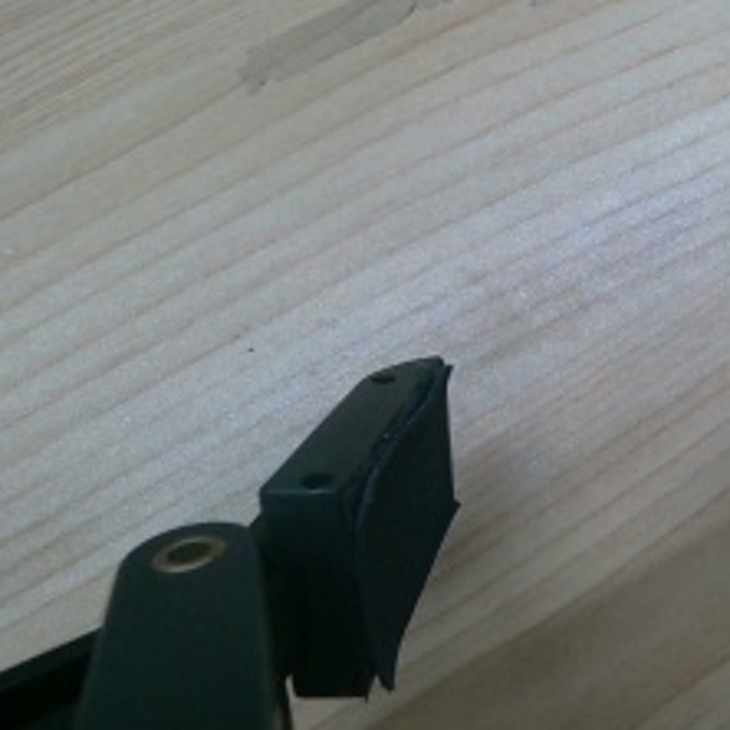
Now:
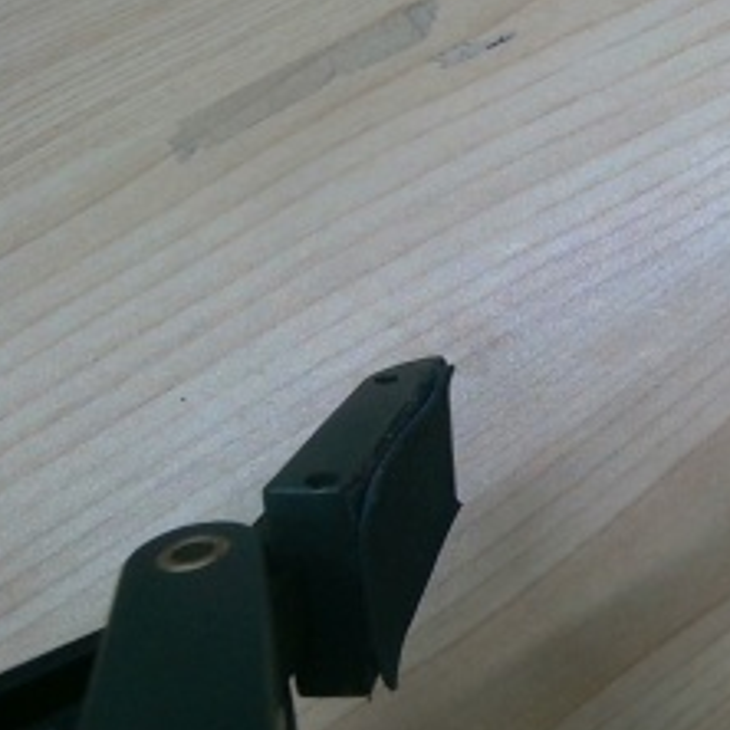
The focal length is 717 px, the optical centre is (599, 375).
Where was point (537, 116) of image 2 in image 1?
[634, 64]
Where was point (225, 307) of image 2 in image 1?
[296, 253]
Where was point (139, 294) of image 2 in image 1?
[205, 234]
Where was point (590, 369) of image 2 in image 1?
[687, 340]
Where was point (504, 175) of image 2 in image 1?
[598, 126]
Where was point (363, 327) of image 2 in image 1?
[444, 282]
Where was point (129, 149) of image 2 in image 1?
[196, 78]
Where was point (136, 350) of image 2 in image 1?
[201, 294]
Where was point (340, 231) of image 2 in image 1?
[420, 178]
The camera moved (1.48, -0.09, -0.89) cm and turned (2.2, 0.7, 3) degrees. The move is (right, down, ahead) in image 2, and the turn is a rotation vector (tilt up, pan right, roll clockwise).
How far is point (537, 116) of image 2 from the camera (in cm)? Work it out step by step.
Same point in image 1: (634, 64)
Lens distortion: small
Without the rotation = (634, 64) rotated by (-2.2, -0.7, -3) degrees = (609, 95)
Shift in x = 609 - 537 = 72 px
Pixels from centre = 609 - 599 = 10 px
Depth = (focal length * move right - pixels from centre * move ahead) / shift = (717 * 1.48 - 10 * (-0.89)) / 72 = (1061.16 - (-8.9)) / 72 = 1070.06 / 72 = 14.9 cm
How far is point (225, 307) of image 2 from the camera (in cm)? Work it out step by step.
Same point in image 1: (296, 253)
Lens distortion: small
Without the rotation = (296, 253) rotated by (-2.2, -0.7, -3) degrees = (282, 297)
Shift in x = 282 - 225 = 57 px
Pixels from centre = 282 - 599 = -317 px
Depth = (focal length * move right - pixels from centre * move ahead) / shift = (717 * 1.48 - (-317) * (-0.89)) / 57 = (1061.16 - 282.13) / 57 = 779.03 / 57 = 13.7 cm
